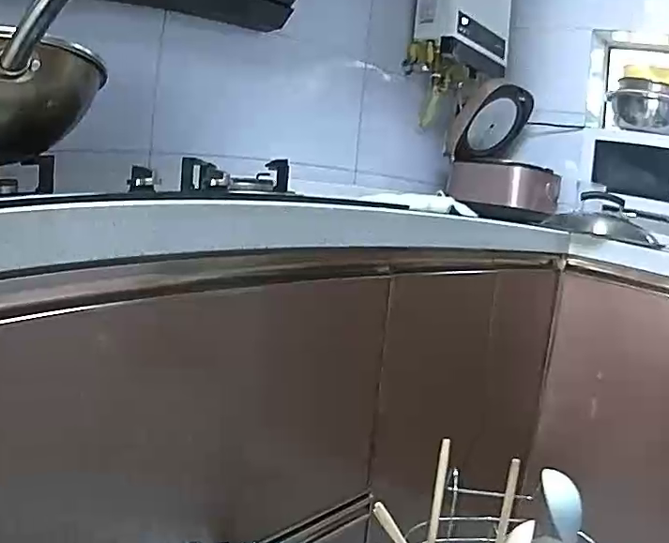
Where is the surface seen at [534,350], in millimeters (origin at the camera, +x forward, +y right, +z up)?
(1108, 402, -148)

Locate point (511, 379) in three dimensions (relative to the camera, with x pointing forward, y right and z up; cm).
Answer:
(104.5, 33.7, -19.7)

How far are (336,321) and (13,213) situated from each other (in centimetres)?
37.8

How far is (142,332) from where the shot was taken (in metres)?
0.462

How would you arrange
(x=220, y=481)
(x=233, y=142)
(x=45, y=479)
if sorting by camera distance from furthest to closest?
1. (x=233, y=142)
2. (x=220, y=481)
3. (x=45, y=479)

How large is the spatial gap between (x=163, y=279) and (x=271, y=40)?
3.014 ft

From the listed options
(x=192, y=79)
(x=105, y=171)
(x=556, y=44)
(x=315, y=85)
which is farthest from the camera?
(x=556, y=44)

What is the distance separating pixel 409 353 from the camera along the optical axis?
76.6 cm

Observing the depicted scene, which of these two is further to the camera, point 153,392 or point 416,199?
point 416,199

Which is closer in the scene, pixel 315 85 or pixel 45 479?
pixel 45 479

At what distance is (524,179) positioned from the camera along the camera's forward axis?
1505 millimetres

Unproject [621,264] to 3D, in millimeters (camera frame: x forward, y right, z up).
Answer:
(1061, 569, 38)

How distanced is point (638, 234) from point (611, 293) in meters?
0.181

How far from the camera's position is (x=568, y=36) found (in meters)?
1.653

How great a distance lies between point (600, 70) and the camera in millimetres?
1606

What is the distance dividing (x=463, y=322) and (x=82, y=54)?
0.645 meters

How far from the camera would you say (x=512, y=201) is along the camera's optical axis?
151.6 centimetres

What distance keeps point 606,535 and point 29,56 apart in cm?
131.4

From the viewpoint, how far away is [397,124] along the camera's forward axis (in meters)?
1.566

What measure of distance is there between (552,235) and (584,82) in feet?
2.839

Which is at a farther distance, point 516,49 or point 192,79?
point 516,49

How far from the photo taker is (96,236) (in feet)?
1.360

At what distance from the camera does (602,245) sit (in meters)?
1.087
